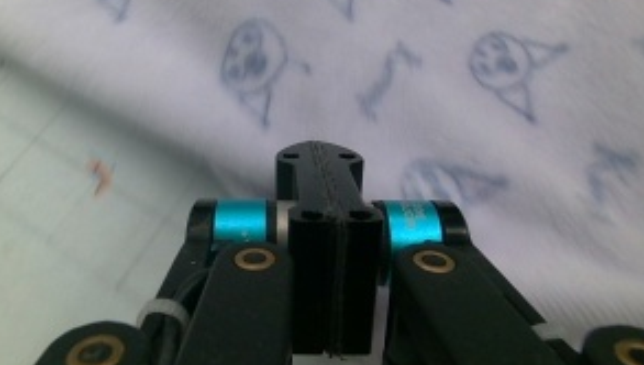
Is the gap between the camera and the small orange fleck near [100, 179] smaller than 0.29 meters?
yes
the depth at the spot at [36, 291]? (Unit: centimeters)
11.1 centimeters
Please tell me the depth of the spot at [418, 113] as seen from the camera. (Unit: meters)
0.137 meters
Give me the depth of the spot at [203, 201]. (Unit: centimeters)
9.0 centimeters
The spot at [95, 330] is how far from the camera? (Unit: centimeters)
5.8 centimeters
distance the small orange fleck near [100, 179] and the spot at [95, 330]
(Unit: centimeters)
7.6 centimeters
